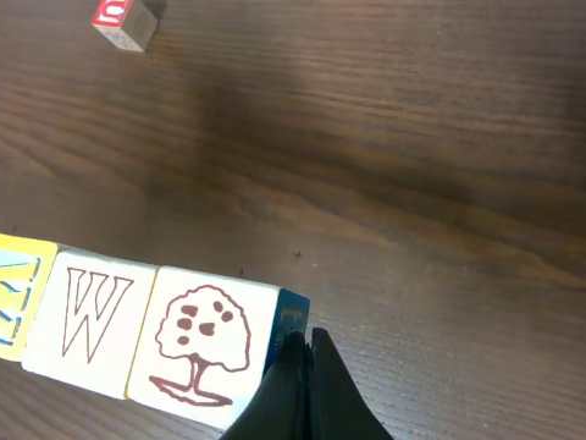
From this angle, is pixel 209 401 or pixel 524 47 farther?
pixel 524 47

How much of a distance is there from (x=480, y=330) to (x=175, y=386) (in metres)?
0.172

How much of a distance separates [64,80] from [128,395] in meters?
0.332

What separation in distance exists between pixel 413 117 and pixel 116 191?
213 mm

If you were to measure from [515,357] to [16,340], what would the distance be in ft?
0.687

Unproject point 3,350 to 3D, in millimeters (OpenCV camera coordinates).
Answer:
(-72, 32, 98)

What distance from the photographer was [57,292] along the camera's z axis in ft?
0.321

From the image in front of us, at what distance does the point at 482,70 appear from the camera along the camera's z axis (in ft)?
0.769

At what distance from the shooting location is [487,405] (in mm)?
196

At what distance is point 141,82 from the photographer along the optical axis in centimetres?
30.9

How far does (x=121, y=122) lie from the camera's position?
12.02 inches

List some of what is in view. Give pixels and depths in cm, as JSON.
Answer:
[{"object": "tree block", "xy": [206, 336], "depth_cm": 8.6}]

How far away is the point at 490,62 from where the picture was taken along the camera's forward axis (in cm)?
23.4

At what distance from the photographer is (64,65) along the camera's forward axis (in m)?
0.338

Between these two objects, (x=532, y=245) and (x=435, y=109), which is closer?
(x=532, y=245)

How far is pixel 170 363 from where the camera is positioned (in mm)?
86

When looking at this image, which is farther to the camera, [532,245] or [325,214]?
[325,214]

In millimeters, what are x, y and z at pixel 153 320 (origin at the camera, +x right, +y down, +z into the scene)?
(-31, 23, 89)
